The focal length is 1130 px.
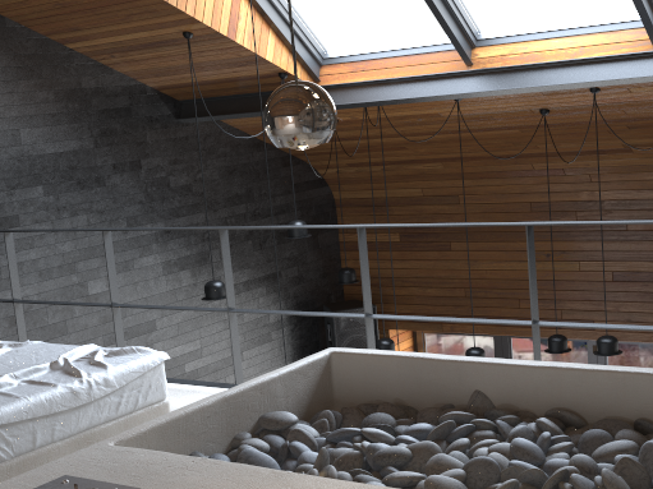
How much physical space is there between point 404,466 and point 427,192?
7.39 meters

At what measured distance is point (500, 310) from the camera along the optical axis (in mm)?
10618

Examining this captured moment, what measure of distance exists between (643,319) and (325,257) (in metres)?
3.14

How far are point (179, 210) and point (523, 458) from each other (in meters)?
6.35

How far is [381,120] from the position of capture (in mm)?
9418

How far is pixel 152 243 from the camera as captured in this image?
9258mm

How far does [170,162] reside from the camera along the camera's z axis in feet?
31.0

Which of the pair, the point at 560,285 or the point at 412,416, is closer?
the point at 412,416

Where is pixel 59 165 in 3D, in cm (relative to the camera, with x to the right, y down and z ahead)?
(-200, -59, 843)

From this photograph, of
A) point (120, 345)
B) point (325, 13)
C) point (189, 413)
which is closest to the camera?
point (189, 413)

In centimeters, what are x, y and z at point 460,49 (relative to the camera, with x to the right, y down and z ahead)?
(92, -134, 790)

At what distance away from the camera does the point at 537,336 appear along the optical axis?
17.8 feet

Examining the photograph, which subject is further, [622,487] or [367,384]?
[367,384]

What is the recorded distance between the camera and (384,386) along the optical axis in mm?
4390

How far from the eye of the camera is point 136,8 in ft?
24.8

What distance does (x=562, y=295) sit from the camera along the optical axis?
33.6 ft

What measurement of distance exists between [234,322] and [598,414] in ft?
9.75

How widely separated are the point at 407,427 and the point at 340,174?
23.7 ft

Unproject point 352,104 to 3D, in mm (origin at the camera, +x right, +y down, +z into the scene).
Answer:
(188, -1045, 8512)

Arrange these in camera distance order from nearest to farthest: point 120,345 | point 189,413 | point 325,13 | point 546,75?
point 189,413 → point 120,345 → point 546,75 → point 325,13

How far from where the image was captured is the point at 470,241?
35.0ft

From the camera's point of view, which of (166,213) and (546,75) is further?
(166,213)

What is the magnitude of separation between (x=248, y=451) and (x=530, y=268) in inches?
82.6
